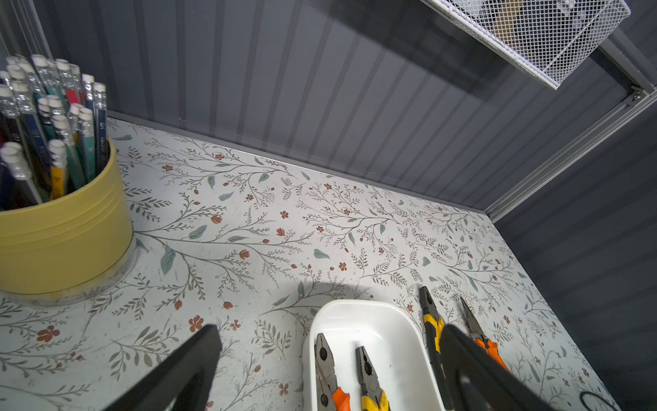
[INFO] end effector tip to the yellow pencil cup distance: 0.229 m
